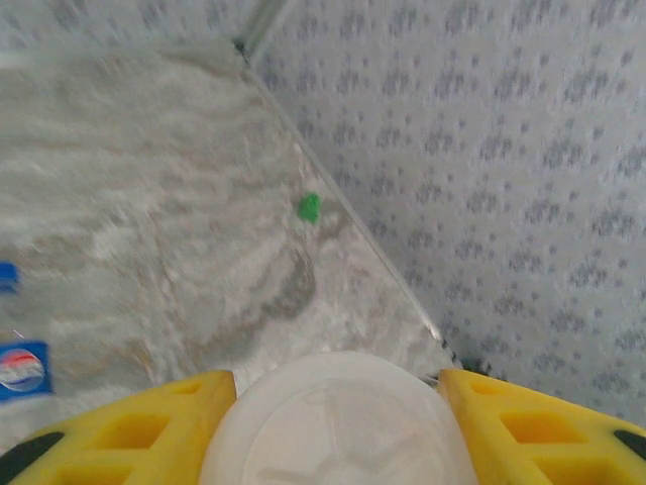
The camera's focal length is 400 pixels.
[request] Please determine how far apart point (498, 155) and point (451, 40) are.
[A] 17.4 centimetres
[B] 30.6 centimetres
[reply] [A] 17.4 centimetres
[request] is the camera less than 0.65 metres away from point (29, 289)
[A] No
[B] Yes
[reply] [B] Yes
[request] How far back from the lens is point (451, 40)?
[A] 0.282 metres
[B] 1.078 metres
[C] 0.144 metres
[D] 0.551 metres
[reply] [D] 0.551 metres
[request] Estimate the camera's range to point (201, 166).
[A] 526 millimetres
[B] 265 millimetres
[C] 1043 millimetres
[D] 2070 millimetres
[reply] [A] 526 millimetres
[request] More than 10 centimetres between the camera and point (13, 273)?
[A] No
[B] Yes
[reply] [B] Yes
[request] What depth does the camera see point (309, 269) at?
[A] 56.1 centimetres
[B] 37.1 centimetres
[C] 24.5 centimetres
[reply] [A] 56.1 centimetres
